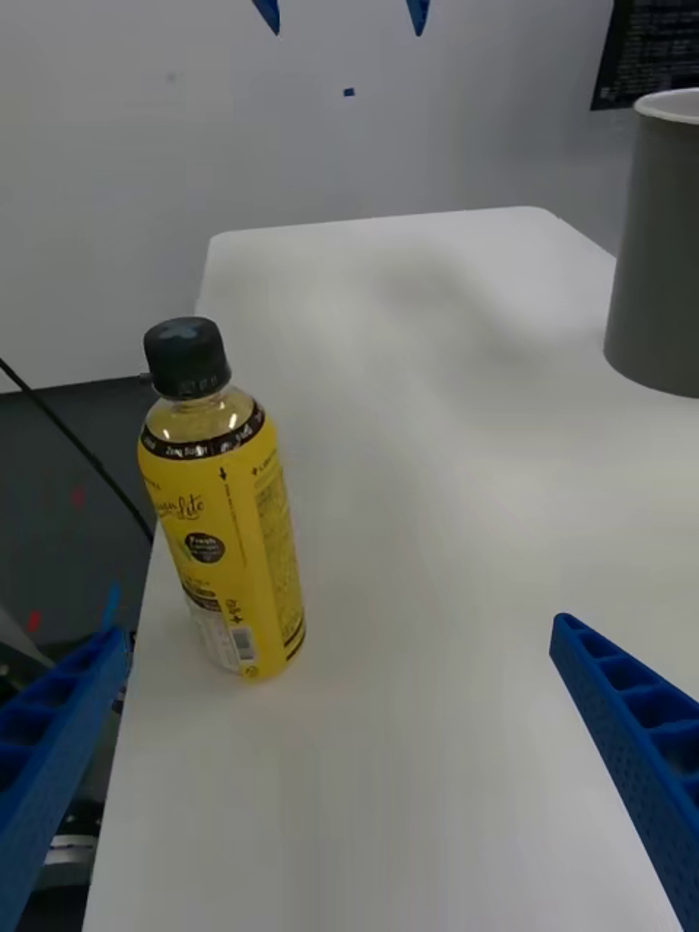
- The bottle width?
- 59 millimetres.
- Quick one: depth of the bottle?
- 240 millimetres.
